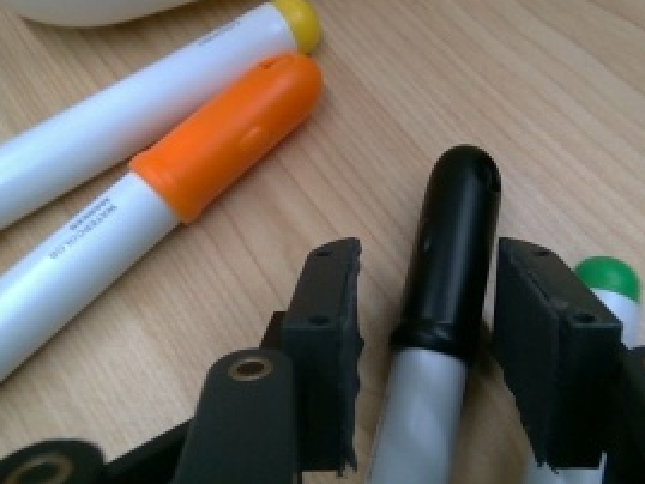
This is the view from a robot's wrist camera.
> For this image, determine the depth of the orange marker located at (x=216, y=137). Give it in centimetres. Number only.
11
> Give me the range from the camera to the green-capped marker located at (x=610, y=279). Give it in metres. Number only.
0.09
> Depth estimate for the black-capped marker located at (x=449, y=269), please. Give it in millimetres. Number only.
86
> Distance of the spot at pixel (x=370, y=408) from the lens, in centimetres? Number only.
10
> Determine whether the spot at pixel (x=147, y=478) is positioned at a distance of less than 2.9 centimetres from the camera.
no
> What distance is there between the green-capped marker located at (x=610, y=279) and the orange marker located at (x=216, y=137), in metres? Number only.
0.08
